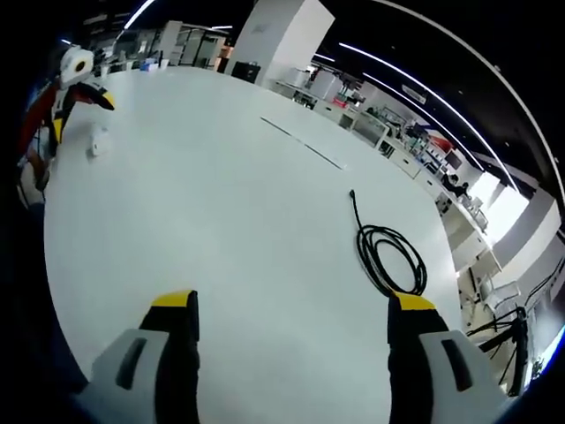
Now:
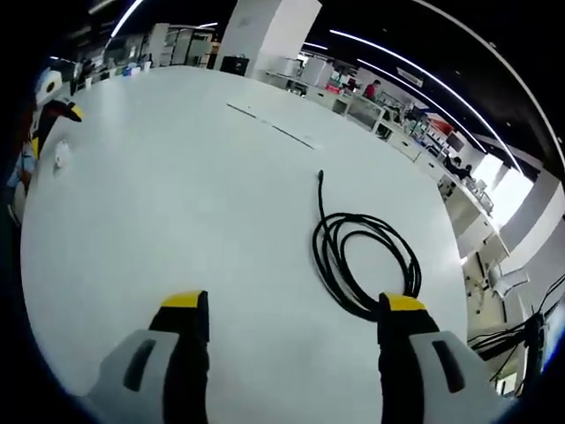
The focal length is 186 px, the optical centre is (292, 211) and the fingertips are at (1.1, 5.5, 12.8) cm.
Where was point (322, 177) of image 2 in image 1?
[354, 195]
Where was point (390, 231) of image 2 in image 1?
[403, 240]
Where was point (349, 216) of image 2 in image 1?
[375, 228]
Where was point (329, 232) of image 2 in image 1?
[367, 239]
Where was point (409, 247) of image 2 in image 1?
[417, 253]
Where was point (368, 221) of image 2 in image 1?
[387, 232]
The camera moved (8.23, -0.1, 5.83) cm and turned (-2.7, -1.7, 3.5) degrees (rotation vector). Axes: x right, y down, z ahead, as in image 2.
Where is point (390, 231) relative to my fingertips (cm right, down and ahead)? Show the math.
Match in image 1: (403, 240)
Lens distortion: too large to triangulate
Depth by eye: about 25.5 cm
Right of the camera: about 15.0 cm
Down from the camera: about 3.1 cm
Offset = (right, down, depth) - fingertips = (15.0, 3.1, 25.5) - (1.1, 5.5, 12.8) = (13.9, -2.4, 12.7) cm
Between the fingers? no
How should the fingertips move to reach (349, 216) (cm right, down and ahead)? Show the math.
Match in image 1: (375, 228)
Lens distortion: too large to triangulate
Depth by eye: about 24.5 cm
Right of the camera: about 7.7 cm
Down from the camera: about 0.7 cm
Offset = (right, down, depth) - fingertips = (7.7, 0.7, 24.5) - (1.1, 5.5, 12.8) = (6.6, -4.8, 11.7) cm
Between the fingers? no
